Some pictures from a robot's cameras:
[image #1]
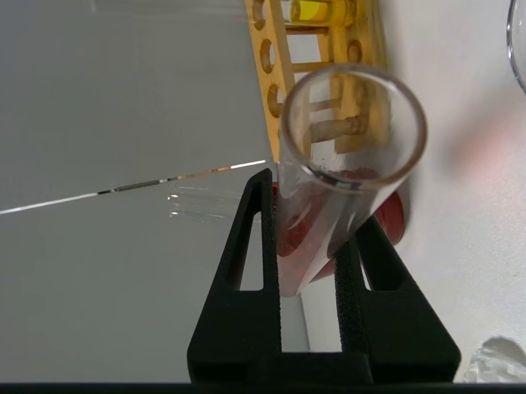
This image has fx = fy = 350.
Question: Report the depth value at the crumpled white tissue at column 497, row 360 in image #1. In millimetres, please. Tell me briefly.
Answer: Roughly 224 mm.

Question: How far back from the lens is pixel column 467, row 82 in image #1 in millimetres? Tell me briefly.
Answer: 203 mm.

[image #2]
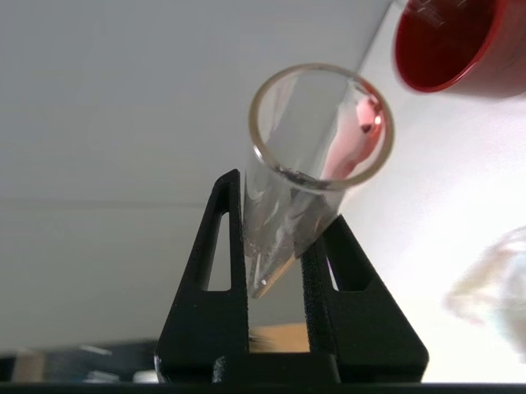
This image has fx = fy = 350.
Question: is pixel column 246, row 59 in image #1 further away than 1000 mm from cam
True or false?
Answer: false

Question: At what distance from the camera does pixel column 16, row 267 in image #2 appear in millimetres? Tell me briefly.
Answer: The camera is 568 mm from pixel column 16, row 267 in image #2.

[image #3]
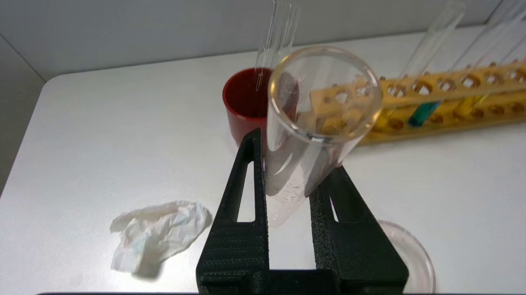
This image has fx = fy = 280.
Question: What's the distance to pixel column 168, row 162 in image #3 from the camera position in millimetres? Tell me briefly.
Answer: Maybe 367 mm.

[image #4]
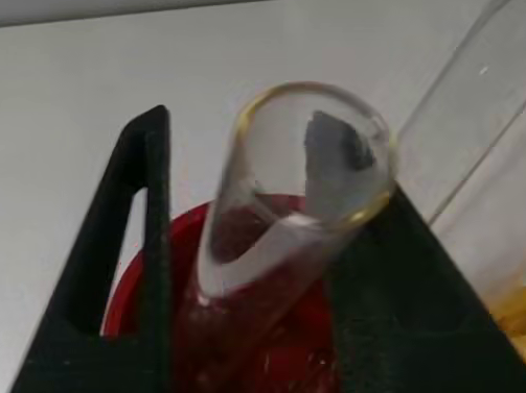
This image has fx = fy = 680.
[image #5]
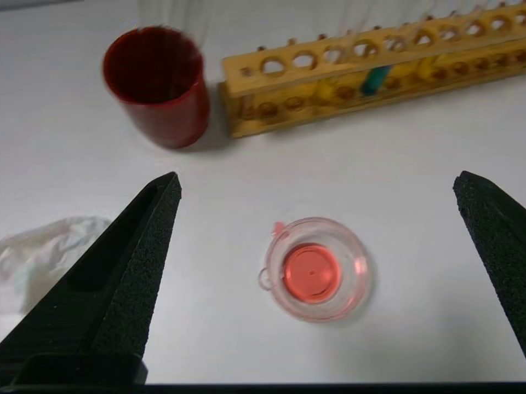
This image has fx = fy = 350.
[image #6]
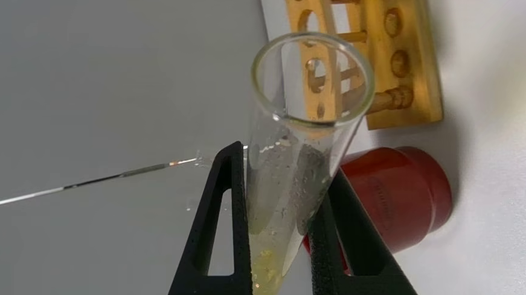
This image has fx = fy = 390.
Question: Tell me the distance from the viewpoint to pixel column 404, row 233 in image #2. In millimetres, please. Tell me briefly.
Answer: The camera is 375 mm from pixel column 404, row 233 in image #2.

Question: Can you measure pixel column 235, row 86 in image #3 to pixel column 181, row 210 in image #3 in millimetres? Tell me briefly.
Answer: roughly 162 mm

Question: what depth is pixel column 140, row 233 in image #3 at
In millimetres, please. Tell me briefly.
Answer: I'd estimate 306 mm.

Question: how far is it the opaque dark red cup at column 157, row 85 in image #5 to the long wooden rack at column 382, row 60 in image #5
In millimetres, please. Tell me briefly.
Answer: Around 215 mm.

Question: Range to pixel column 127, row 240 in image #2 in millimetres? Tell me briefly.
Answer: It's about 587 mm away.

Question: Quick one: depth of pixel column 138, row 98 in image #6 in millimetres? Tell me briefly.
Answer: The depth is 402 mm.

